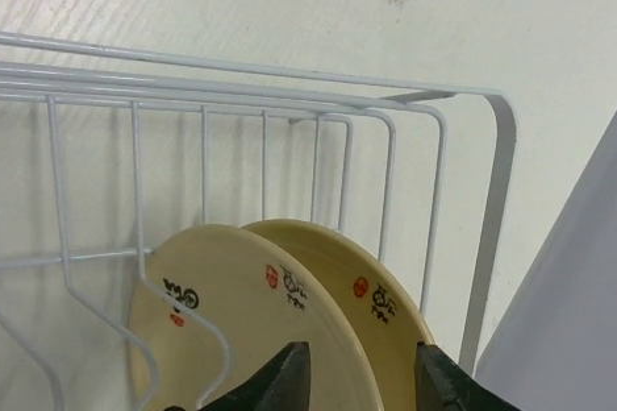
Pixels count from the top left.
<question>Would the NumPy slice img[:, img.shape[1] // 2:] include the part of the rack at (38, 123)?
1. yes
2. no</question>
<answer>2</answer>
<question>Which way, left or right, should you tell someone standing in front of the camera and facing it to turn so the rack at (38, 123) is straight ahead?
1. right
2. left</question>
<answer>1</answer>
